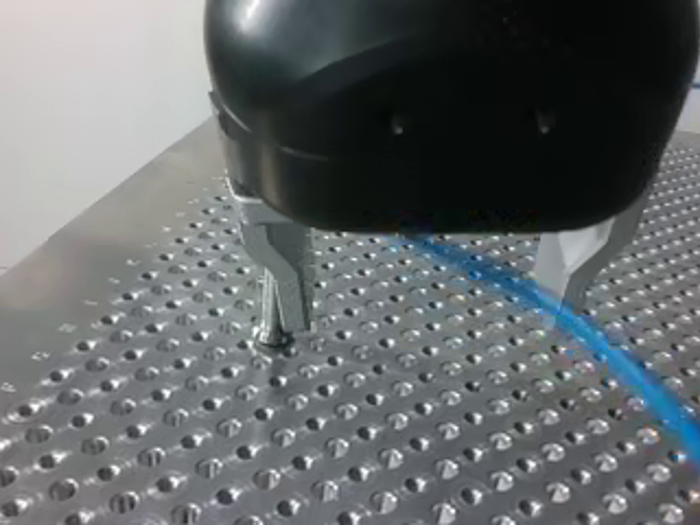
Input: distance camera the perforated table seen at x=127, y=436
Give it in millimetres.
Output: roughly 237 millimetres
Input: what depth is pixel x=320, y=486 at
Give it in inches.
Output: roughly 8.9 inches
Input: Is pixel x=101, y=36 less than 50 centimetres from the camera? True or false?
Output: false
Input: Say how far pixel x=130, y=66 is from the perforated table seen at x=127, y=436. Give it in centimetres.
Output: roughly 111.6 centimetres
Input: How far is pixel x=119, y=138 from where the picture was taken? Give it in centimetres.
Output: roughly 130.0 centimetres
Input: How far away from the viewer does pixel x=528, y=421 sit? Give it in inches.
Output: roughly 10.4 inches
